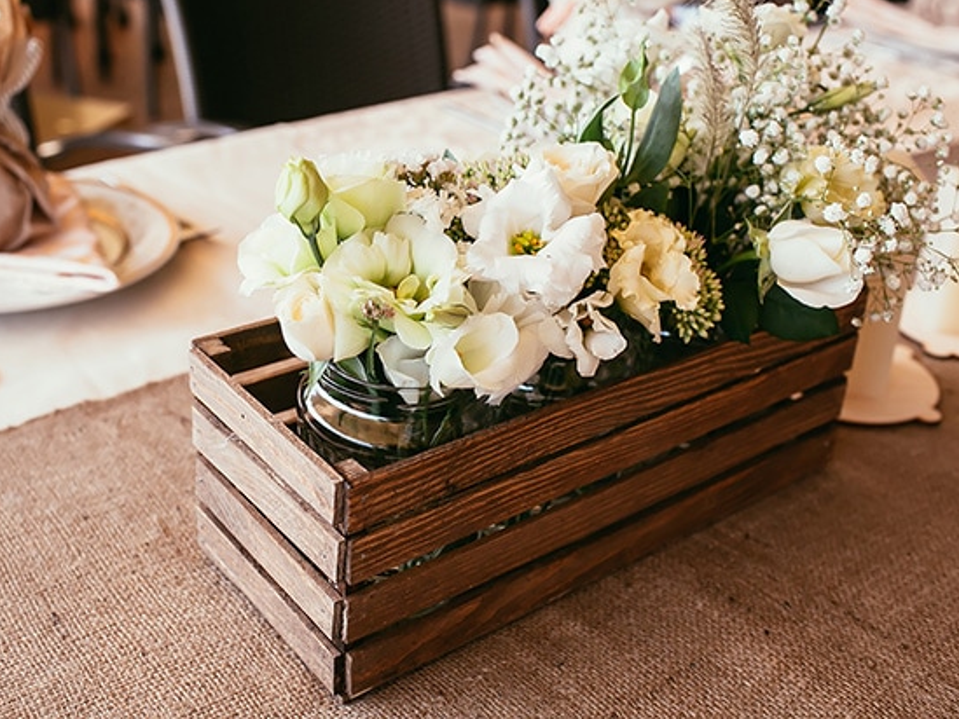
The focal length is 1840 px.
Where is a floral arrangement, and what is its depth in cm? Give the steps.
Location: (633, 201)
Endpoints: (245, 290), (942, 123)
Apparent size = sqrt((942 - 245)^2 + (290 - 123)^2) = 717 px
Real size ≈ 33.2 cm
Depth = focal length * real size / apparent size = 1840 * 33.2 / 717 = 85.2 cm
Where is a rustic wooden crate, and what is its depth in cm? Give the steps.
Location: (484, 482)
Endpoints: (206, 545), (835, 414)
Apparent size = sqrt((835 - 206)^2 + (545 - 414)^2) = 642 px
Real size ≈ 29.5 cm
Depth = focal length * real size / apparent size = 1840 * 29.5 / 642 = 84.5 cm
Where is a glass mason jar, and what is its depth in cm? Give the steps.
Location: (378, 417)
Endpoints: (297, 410), (479, 423)
Apparent size = sqrt((479 - 297)^2 + (423 - 410)^2) = 182 px
Real size ≈ 8.0 cm
Depth = focal length * real size / apparent size = 1840 * 8.0 / 182 = 80.9 cm
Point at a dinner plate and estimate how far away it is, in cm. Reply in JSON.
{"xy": [2, 292], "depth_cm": 109.6}
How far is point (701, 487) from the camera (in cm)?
93.6
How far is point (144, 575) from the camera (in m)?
0.89
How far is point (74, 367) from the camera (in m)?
1.05
